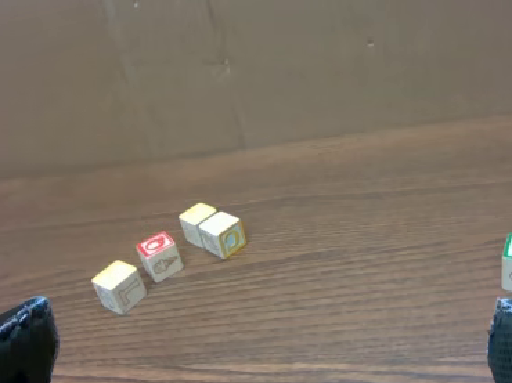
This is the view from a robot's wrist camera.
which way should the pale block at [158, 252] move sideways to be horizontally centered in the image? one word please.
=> right
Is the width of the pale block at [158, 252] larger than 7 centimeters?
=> no
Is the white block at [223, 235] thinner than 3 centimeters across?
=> no
